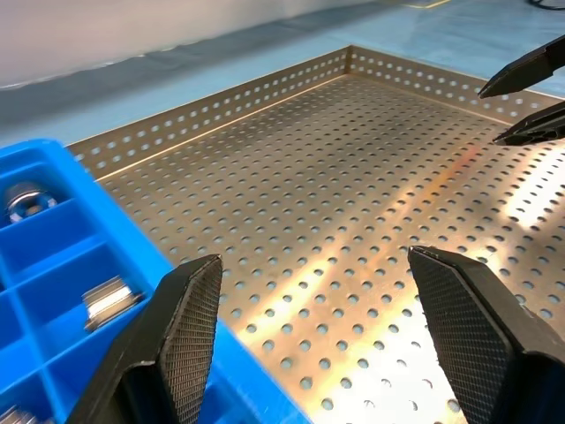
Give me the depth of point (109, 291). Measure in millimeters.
182 millimeters
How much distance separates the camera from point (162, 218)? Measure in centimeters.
28 centimeters
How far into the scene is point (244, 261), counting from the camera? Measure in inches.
10 inches
